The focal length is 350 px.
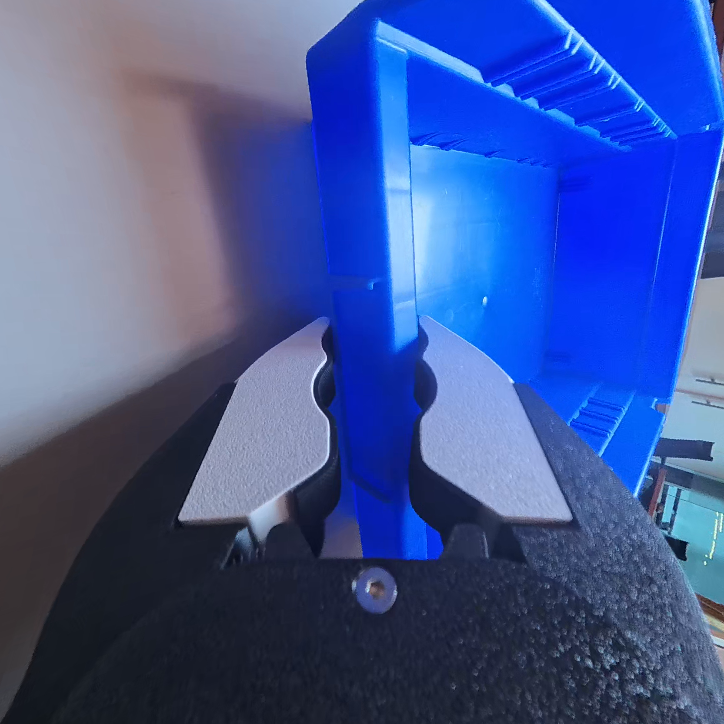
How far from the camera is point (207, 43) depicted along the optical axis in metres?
0.101

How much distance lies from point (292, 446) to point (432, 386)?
0.130ft

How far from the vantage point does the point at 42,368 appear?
0.093m

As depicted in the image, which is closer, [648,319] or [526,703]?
[526,703]

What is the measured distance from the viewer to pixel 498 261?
9.52 inches

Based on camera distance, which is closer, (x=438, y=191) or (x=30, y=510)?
(x=30, y=510)

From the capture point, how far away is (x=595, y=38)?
101 millimetres

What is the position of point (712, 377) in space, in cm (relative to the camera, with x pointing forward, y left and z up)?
(395.5, -413.5, -16.9)

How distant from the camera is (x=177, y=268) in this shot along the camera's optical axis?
0.357 feet

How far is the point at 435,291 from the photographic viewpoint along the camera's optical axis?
0.192m

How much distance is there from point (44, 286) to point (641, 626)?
13.7 centimetres

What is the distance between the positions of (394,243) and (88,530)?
12.1cm

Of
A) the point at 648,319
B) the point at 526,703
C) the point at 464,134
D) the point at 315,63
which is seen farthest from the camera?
the point at 648,319

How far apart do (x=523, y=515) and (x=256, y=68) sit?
0.482ft

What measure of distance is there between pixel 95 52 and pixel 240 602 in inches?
4.95

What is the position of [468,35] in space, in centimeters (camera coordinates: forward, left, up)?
(8.9, -2.9, 8.9)

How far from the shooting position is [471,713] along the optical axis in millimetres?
41

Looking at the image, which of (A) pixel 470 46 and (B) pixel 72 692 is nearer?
(B) pixel 72 692

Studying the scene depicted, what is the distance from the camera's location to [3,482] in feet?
0.306

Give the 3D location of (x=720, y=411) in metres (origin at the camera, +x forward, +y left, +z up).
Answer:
(4.109, -4.366, -0.592)

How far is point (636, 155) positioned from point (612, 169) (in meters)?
0.017

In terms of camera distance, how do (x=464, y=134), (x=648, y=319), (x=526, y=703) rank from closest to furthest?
(x=526, y=703), (x=464, y=134), (x=648, y=319)

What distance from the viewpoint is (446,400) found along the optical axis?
0.289ft
